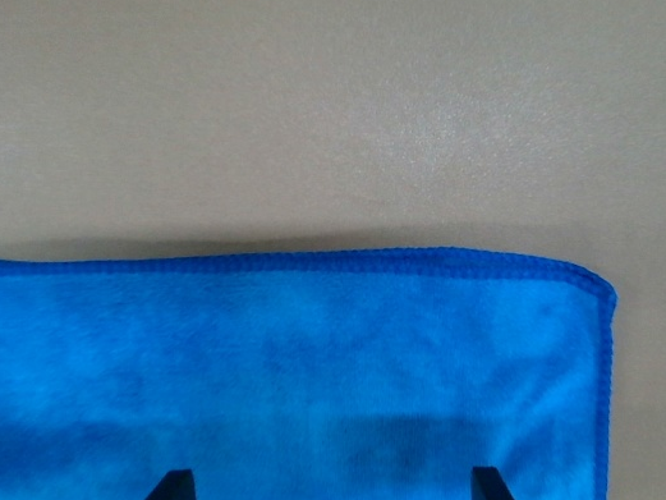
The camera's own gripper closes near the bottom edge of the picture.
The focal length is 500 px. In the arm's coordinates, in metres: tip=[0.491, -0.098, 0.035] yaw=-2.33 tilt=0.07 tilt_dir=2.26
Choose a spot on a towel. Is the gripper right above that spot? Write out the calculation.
Towel: at (286, 402)
Going straight down, the gripper lands at: (337, 448)
Gap right in the picture ≈ -0.019 m
Gap up in the picture ≈ 0.018 m
Picture right, in the arm's axes = (cos(yaw), sin(yaw)) = (cos(-2.33), sin(-2.33)) = (-0.688, -0.725)
Picture up, in the arm's axes = (-sin(yaw), cos(yaw)) = (0.725, -0.688)
Move = gap right × picture right + gap up × picture up = -0.019 × (-0.688, -0.725) + 0.018 × (0.725, -0.688) = (0.026, 0.001) m
Target = tip + move = (0.491, -0.098) + (0.026, 0.001) = (0.517, -0.097) m
Length of the move = √(0.026² + 0.001²) = 0.026 m
Lined up (within 0.02 m)? 0.026 ≥ 0.02, so no
